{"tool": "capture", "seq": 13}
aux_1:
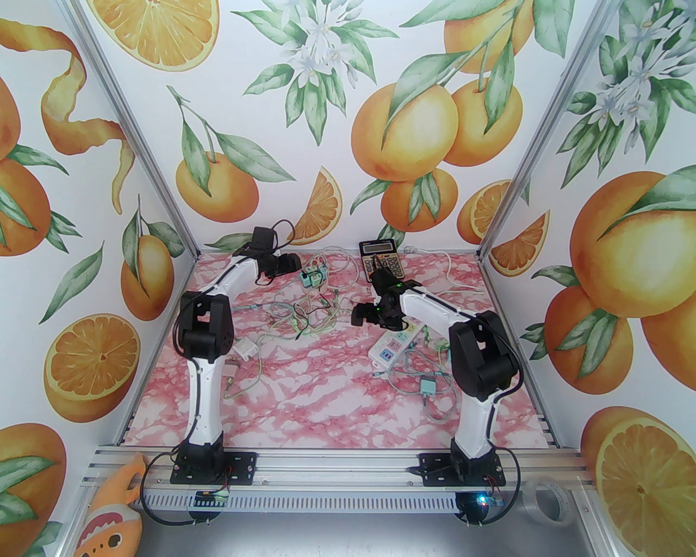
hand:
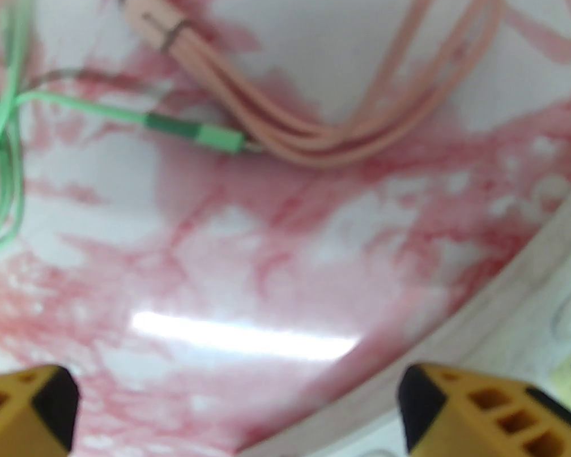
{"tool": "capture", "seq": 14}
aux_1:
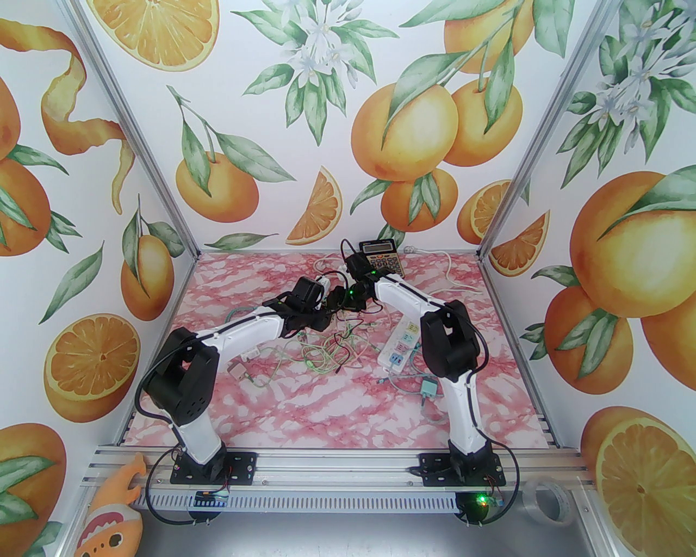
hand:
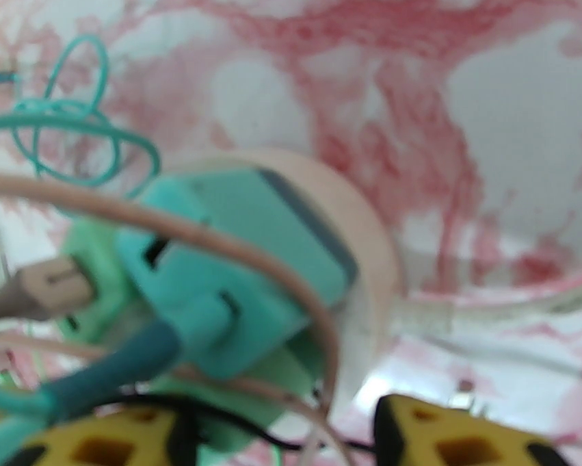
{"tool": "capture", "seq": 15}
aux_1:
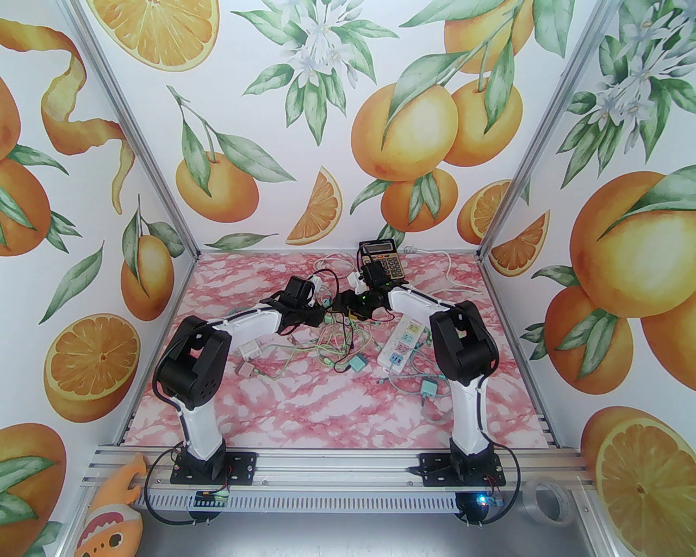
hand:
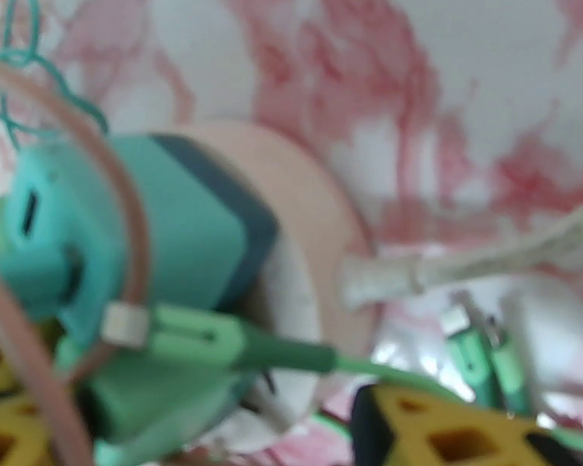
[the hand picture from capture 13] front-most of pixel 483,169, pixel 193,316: pixel 483,169
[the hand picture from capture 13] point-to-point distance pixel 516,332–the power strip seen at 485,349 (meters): 0.012
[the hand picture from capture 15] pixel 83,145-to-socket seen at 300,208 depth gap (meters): 0.037
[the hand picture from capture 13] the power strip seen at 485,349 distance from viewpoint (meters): 0.104
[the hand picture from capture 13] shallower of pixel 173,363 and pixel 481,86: pixel 481,86
